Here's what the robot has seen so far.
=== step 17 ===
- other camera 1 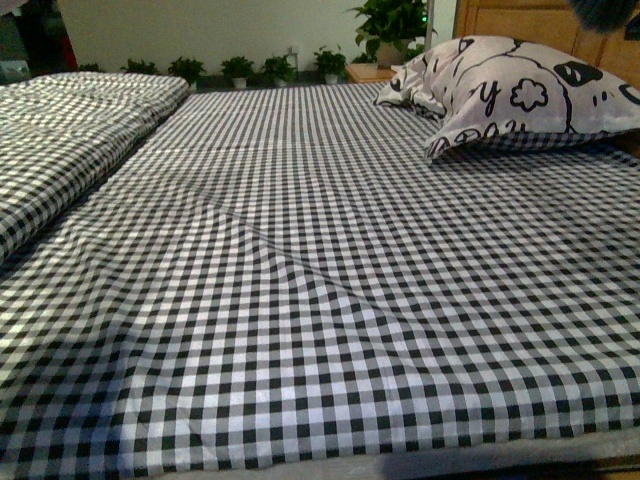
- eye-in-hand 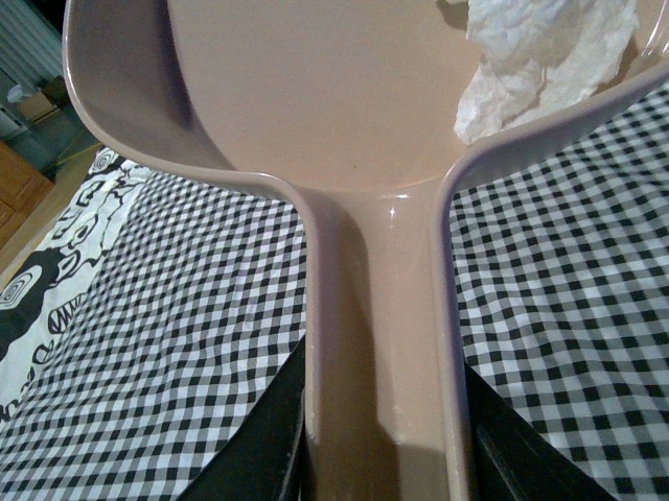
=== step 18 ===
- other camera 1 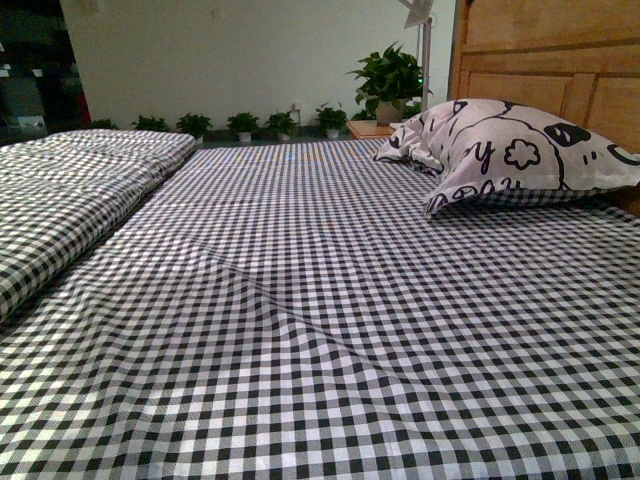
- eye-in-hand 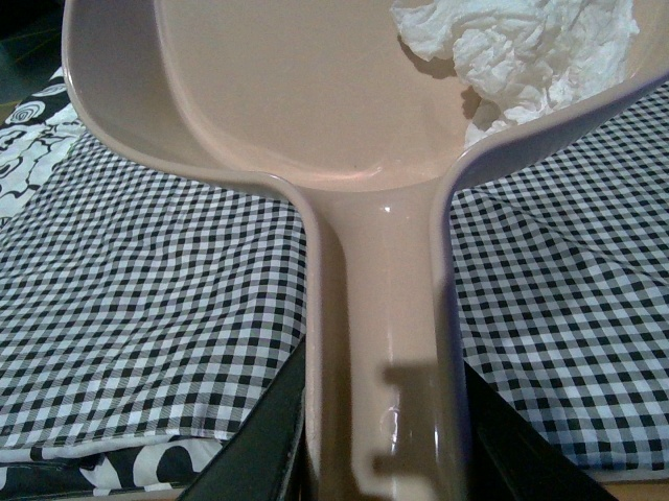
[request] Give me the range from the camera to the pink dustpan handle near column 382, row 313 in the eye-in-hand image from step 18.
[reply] 90 millimetres
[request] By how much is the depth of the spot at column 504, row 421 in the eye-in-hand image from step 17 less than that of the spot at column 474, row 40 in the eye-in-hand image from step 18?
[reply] 67 millimetres
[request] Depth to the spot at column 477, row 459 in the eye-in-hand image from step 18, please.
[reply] 76 millimetres
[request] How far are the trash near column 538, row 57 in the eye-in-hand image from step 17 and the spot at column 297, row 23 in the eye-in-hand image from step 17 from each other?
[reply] 104 millimetres
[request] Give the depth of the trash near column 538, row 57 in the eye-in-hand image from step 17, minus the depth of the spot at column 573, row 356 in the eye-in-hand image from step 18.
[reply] -290 millimetres
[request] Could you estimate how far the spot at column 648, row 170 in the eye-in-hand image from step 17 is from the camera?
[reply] 425 millimetres
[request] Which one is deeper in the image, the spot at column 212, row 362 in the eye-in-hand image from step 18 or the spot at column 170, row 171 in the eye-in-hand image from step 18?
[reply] the spot at column 212, row 362 in the eye-in-hand image from step 18
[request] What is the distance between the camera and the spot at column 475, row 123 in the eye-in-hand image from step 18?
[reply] 151 millimetres
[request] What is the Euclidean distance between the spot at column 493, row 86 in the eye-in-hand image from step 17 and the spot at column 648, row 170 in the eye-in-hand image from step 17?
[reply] 392 millimetres
